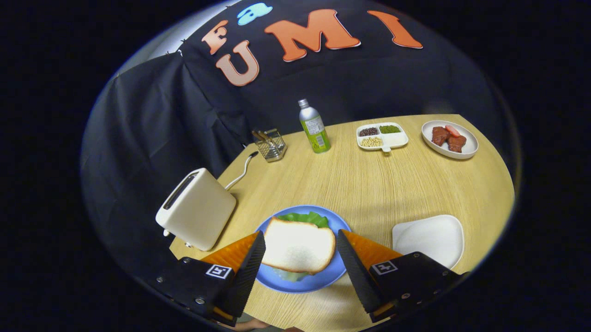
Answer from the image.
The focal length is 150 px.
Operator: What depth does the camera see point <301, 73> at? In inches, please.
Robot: 22 in
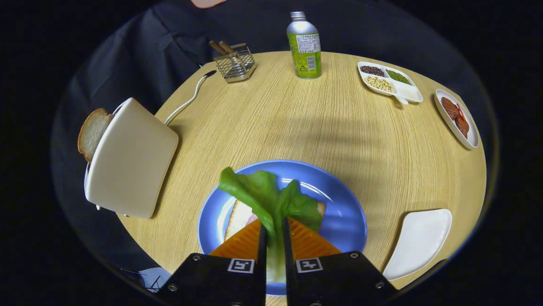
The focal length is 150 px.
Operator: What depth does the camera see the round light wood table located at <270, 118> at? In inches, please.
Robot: 11 in
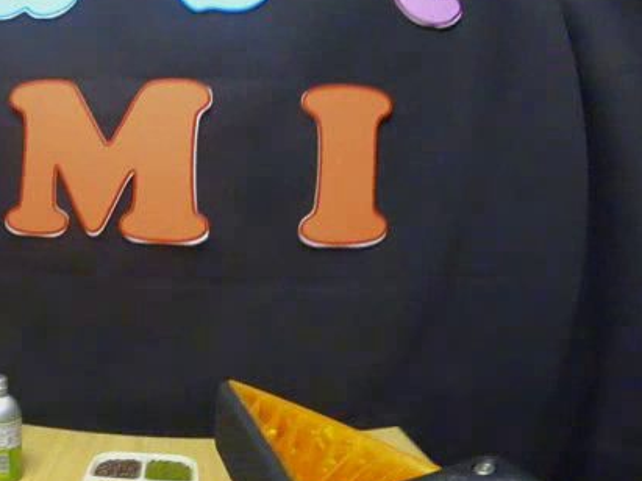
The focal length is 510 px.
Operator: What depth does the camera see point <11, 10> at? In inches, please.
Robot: 31 in
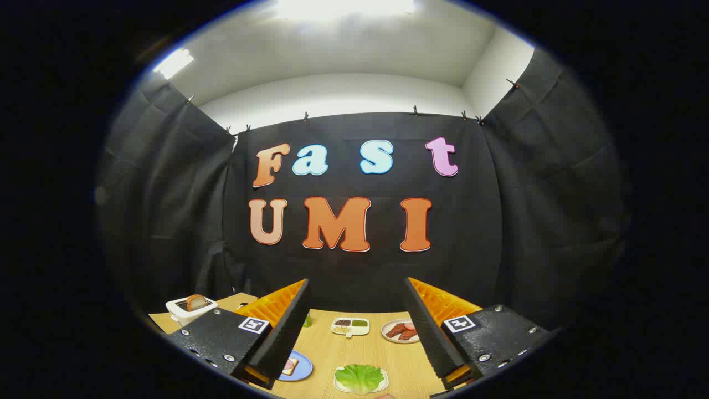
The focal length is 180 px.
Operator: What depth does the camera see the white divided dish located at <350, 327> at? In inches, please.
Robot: 24 in
